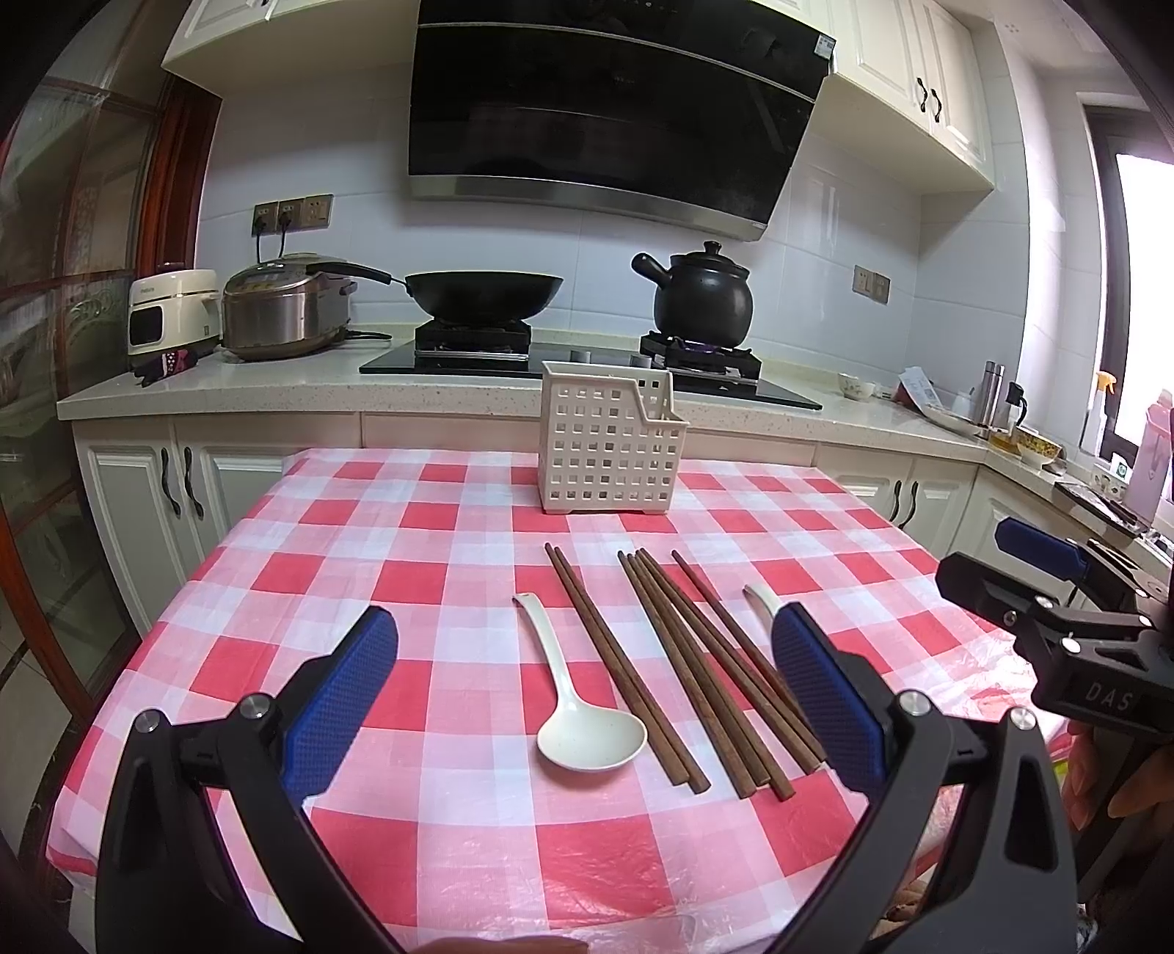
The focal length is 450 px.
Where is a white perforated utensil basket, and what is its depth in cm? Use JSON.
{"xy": [613, 435], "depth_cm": 44.6}
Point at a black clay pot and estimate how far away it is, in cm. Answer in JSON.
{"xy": [703, 296], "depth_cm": 79.9}
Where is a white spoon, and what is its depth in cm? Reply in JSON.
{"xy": [585, 737], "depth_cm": 21.3}
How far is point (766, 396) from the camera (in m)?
0.742
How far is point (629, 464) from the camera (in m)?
0.463
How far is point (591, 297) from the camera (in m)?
1.108
